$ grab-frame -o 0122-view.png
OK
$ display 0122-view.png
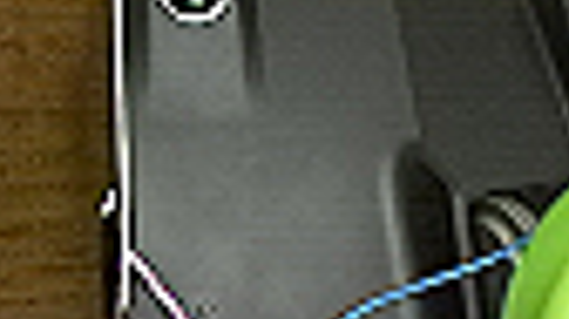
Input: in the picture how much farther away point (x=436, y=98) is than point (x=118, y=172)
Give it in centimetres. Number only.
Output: 10.1
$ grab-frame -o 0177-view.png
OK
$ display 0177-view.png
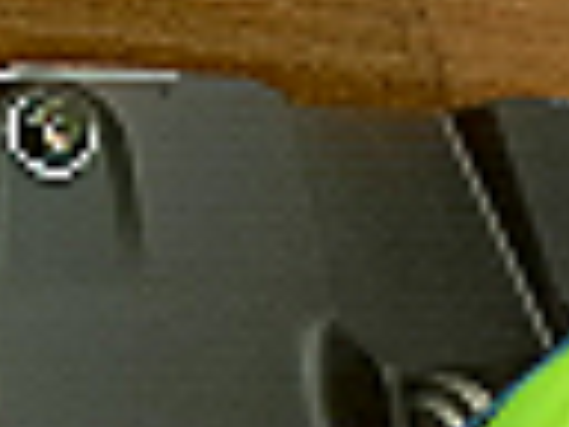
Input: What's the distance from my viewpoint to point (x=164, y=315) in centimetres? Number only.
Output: 48.8
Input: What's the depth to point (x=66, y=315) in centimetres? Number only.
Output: 46.9
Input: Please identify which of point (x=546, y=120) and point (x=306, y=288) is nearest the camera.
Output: point (x=306, y=288)
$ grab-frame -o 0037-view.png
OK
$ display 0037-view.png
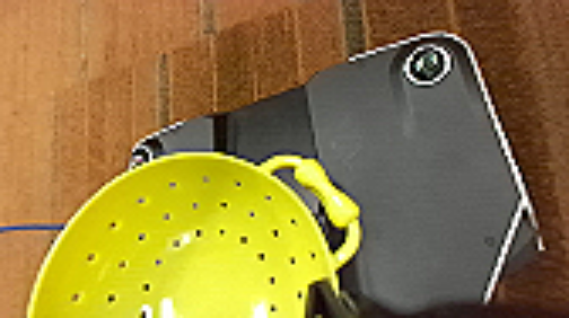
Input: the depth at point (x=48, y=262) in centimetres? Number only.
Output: 12.9
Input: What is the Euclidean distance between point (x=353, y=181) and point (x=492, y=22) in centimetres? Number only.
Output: 50.4
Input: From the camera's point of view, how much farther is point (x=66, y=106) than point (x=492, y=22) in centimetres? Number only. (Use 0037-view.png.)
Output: 56.2
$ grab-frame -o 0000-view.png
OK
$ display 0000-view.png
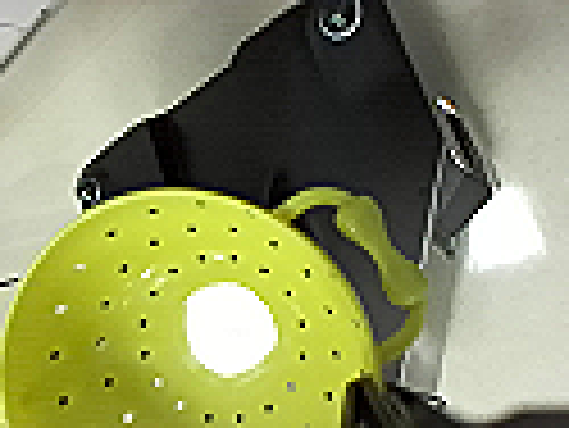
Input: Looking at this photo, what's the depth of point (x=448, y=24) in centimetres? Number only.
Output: 67.4
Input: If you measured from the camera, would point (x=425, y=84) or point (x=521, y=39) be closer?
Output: point (x=425, y=84)
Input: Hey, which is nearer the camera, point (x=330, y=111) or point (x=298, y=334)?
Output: point (x=298, y=334)
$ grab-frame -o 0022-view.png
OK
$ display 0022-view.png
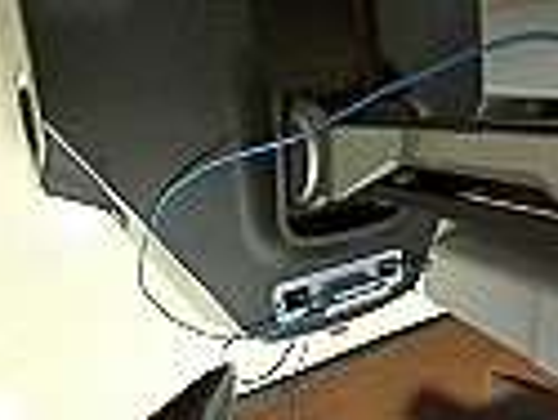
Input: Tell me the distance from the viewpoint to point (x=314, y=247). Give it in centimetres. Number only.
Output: 53.5
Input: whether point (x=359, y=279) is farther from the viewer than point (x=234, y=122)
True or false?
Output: True
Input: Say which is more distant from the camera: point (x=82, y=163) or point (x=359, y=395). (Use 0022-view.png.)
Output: point (x=359, y=395)
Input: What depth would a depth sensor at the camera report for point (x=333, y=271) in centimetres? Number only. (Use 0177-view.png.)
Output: 59.4
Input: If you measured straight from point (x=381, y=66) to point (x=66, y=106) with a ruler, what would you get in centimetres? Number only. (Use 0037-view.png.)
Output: 125.0
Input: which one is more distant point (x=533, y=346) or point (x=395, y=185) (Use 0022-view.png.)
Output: point (x=533, y=346)
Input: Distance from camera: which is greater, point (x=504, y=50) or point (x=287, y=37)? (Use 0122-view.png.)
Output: point (x=504, y=50)
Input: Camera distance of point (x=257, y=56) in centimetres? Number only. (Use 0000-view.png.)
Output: 55.2
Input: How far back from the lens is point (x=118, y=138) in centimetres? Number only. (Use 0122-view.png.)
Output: 46.0
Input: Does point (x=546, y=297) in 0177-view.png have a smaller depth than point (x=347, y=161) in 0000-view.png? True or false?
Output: False
